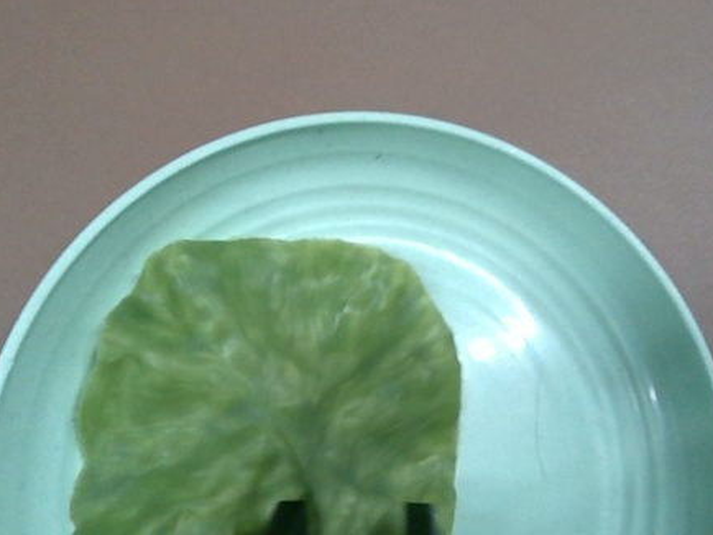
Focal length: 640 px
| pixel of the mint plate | (603, 411) |
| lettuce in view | Yes |
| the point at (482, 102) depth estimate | 8.8 in |
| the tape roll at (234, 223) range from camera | No tape roll visible |
